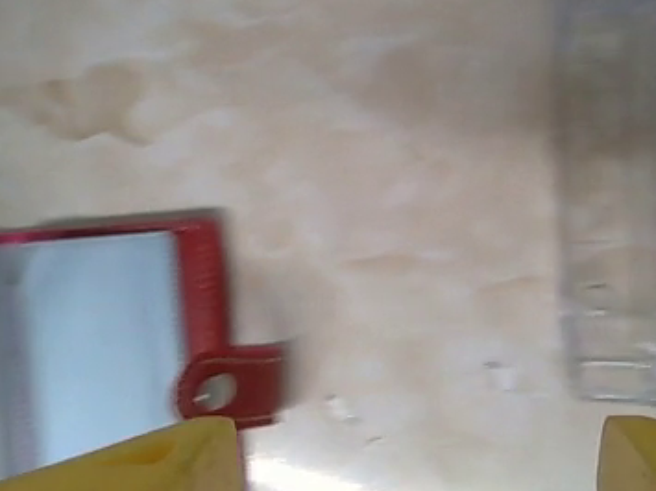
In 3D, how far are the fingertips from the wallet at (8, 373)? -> Approx. 8.2 inches.
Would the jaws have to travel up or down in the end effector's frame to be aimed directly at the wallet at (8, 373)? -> Down.
